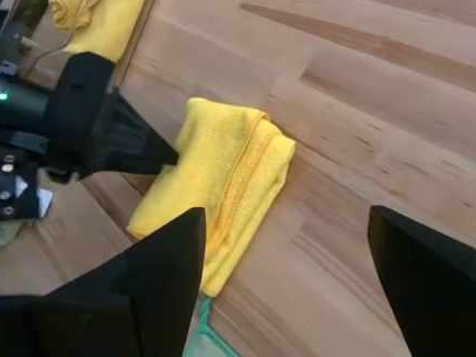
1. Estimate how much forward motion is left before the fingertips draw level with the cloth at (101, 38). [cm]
It's 35.9 centimetres.
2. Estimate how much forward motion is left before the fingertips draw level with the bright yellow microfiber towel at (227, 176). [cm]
It's 18.4 centimetres.
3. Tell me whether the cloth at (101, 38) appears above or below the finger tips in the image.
In the image, the cloth at (101, 38) is above the finger tips.
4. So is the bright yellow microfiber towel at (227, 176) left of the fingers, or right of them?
The answer is left.
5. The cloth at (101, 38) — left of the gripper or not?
Yep
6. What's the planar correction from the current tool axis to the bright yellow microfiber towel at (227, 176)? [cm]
Go 3.6 centimetres left and 6.4 centimetres down.
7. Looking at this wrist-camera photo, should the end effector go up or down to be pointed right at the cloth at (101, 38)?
The gripper should go up.
